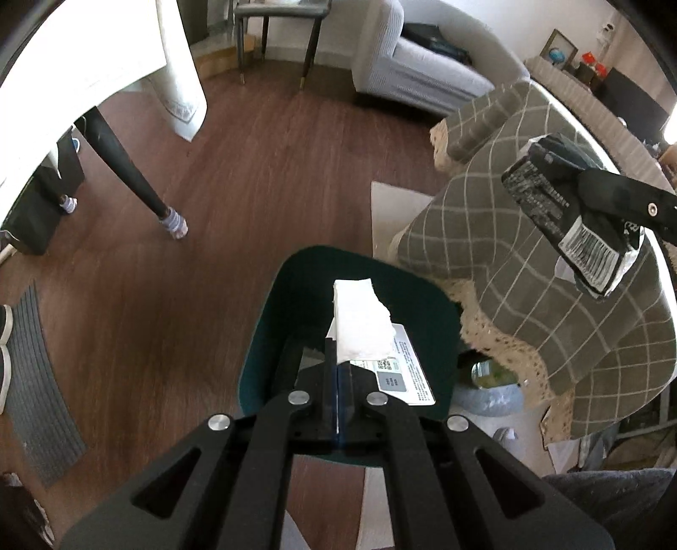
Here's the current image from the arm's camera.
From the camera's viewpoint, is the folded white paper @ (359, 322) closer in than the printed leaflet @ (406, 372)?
no

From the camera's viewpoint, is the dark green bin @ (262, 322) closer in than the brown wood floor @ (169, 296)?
yes

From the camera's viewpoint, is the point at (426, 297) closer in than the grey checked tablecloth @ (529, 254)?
no

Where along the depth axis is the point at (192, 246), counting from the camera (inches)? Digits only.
22.0

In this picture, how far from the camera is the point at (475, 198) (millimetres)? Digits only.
242

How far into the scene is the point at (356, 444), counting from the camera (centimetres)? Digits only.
6.7

